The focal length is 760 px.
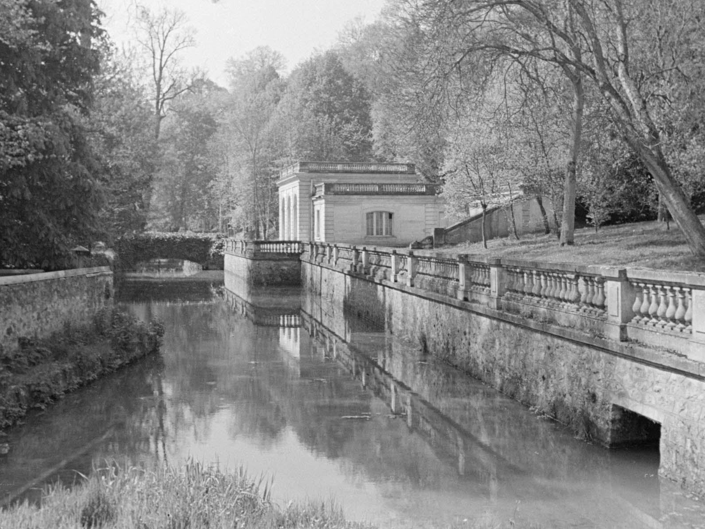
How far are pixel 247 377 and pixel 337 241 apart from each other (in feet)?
85.1

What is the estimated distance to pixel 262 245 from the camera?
38.9 m

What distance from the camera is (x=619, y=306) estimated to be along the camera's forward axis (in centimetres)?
894

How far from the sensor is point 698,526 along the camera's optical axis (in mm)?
6689

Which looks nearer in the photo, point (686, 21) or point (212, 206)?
point (686, 21)

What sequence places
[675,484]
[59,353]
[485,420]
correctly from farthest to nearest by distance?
[59,353], [485,420], [675,484]

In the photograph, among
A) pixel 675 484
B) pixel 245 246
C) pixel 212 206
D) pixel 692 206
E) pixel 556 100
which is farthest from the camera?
pixel 212 206

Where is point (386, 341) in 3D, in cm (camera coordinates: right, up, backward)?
(85, -189, -1868)

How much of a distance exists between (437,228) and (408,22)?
20.8 meters

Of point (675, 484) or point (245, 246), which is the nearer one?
point (675, 484)

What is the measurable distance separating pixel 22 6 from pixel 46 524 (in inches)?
442

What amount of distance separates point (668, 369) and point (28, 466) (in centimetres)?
733

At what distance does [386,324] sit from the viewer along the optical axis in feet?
66.7

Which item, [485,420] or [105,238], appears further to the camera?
[105,238]

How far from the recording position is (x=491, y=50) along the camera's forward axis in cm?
1489

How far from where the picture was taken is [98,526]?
6.25 meters

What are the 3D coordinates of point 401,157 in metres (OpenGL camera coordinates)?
(3.18, 6.86, -48.71)

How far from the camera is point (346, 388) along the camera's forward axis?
535 inches

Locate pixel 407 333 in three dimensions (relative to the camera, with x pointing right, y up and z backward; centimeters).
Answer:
(134, -167, -1840)

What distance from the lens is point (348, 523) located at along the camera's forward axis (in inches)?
261

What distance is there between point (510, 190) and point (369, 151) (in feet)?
92.5

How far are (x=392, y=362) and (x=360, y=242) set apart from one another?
24.4 metres

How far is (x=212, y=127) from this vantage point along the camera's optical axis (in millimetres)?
59772
